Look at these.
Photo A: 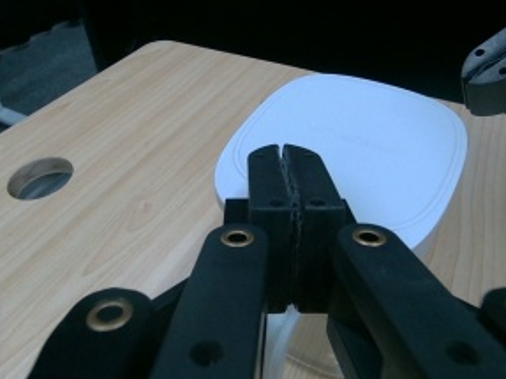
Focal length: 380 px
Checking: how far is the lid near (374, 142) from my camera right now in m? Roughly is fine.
approx. 0.12 m
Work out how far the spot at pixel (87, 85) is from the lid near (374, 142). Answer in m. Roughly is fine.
approx. 0.36 m
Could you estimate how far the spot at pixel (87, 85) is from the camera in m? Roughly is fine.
approx. 0.40 m
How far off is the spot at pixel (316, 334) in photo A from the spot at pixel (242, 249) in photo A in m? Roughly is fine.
approx. 0.14 m
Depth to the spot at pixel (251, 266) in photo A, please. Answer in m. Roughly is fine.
approx. 0.07 m
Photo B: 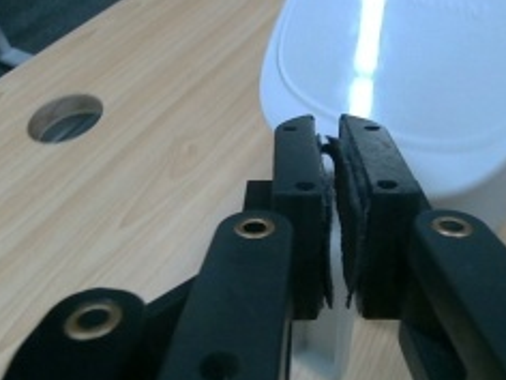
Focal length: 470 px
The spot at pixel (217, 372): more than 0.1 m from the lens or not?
nope
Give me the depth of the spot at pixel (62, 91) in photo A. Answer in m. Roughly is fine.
approx. 1.62 m
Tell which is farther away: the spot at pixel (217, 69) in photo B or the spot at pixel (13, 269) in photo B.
the spot at pixel (217, 69) in photo B
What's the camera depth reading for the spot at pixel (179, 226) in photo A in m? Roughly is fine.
approx. 0.25 m
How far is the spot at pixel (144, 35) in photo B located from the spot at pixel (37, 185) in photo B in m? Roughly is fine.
approx. 0.16 m
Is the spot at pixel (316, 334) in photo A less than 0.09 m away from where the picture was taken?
nope
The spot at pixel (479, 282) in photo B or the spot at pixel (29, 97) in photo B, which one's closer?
the spot at pixel (479, 282) in photo B
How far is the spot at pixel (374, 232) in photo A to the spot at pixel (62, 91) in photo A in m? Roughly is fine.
approx. 1.81 m
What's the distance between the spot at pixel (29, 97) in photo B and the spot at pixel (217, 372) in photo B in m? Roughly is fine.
approx. 0.33 m
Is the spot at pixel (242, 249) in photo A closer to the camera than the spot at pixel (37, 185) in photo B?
yep
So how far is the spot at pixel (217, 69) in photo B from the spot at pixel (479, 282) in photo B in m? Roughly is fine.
approx. 0.29 m
